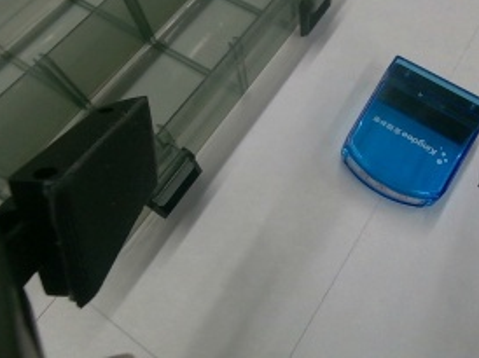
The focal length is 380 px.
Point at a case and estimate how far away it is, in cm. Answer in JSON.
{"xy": [415, 133], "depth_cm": 16.7}
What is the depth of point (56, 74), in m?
0.16
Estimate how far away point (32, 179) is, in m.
0.06
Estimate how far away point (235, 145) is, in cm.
18.4
